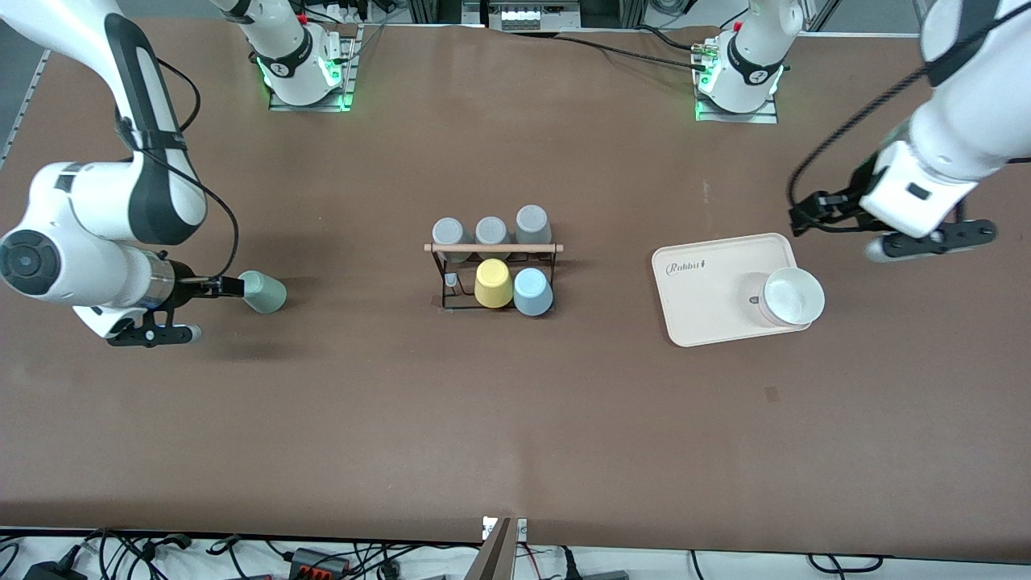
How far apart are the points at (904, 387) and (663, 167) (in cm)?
67.1
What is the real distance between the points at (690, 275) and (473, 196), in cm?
50.9
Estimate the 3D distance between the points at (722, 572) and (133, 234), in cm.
106.4
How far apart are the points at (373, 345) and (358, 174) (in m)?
0.409
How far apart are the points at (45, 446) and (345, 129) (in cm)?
88.2
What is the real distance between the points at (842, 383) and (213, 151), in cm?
147.1
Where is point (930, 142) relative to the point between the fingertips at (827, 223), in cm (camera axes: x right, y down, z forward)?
-4.4, -4.4, -23.2
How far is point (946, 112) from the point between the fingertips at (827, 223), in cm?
26.6
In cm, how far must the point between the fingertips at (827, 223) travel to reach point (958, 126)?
27.3
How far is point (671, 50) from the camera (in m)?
1.319
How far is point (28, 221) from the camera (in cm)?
58.1
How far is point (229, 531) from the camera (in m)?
0.965
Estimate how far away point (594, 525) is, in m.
0.972
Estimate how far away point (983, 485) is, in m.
0.995
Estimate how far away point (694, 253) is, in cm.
114.1
